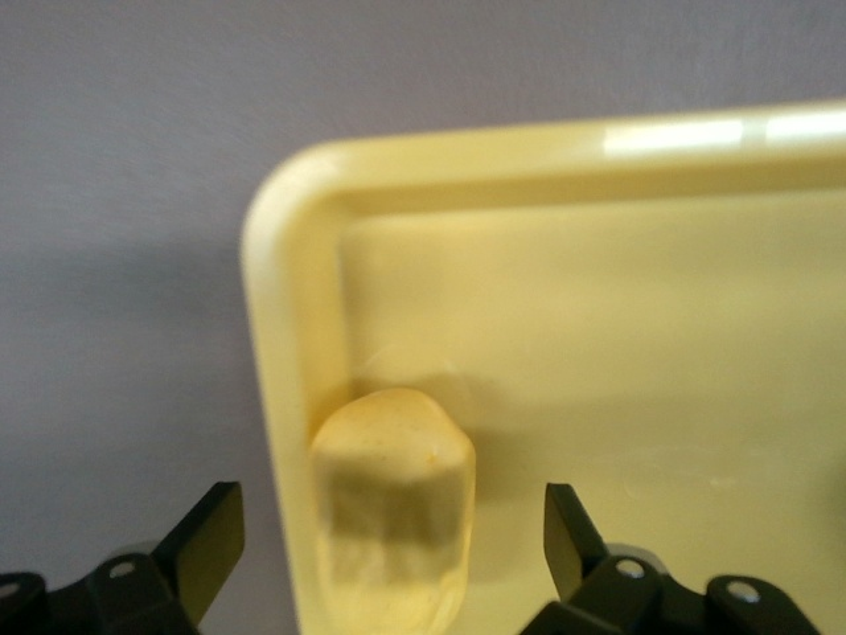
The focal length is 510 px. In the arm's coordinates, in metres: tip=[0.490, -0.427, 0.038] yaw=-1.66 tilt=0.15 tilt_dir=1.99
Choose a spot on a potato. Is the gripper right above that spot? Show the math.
Potato: pixel (393, 508)
Going straight down, the gripper lands at: (403, 494)
Offset right in the picture ~ -0.004 m
Offset up in the picture ~ -0.005 m
Picture right, in the arm's axes = (cos(yaw), sin(yaw)) = (cos(-1.66), sin(-1.66)) = (-0.089, -0.996)
Picture up, in the arm's axes = (-sin(yaw), cos(yaw)) = (0.996, -0.089)
Move = offset right * picture right + offset up * picture up = -0.004 * (-0.089, -0.996) + (-0.005) * (0.996, -0.089) = (-0.005, 0.004) m
Target = tip + move = (0.490, -0.427) + (-0.005, 0.004) = (0.485, -0.423) m
Distance to move = sqrt((-0.005)**2 + 0.004**2) = 0.006 m
Lined up (within 0.02 m)? 0.006 < 0.02, so yes
